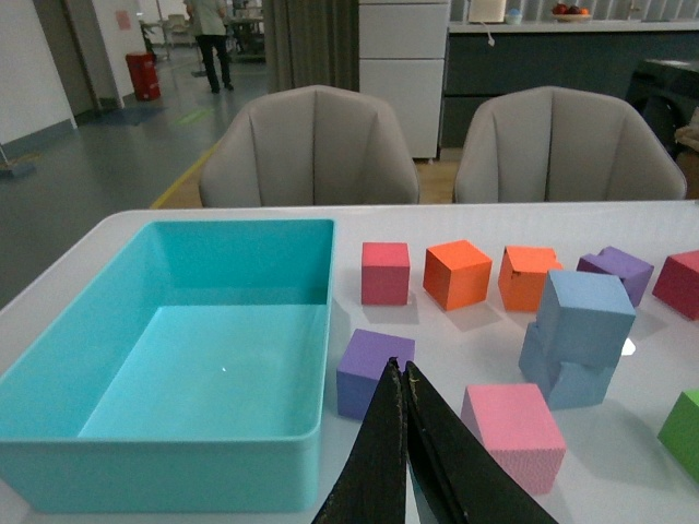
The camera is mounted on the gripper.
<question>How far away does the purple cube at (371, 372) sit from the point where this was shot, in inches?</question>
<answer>14.6 inches</answer>
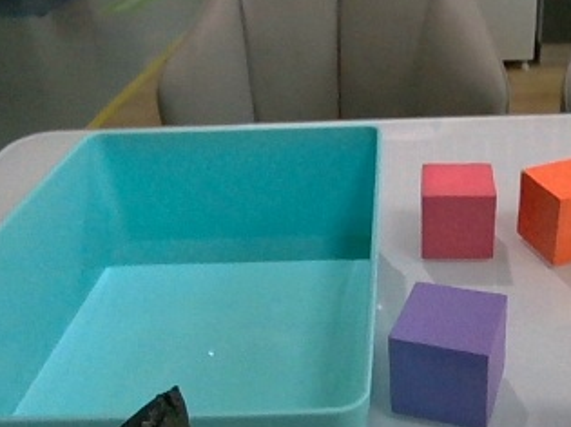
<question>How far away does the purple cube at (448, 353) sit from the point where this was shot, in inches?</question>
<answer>15.4 inches</answer>
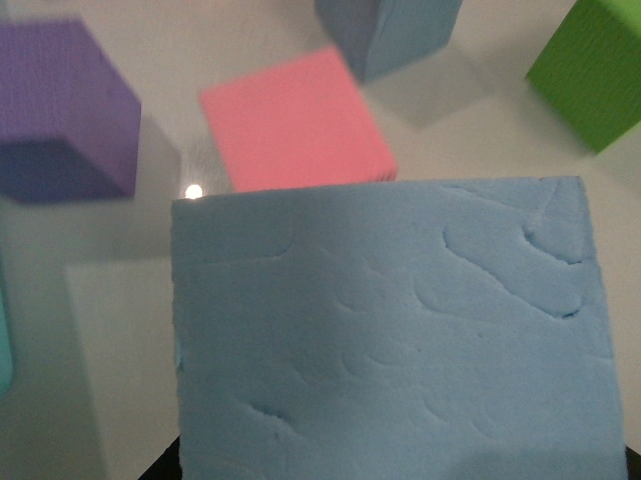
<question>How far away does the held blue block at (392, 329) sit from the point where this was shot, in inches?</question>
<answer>2.3 inches</answer>
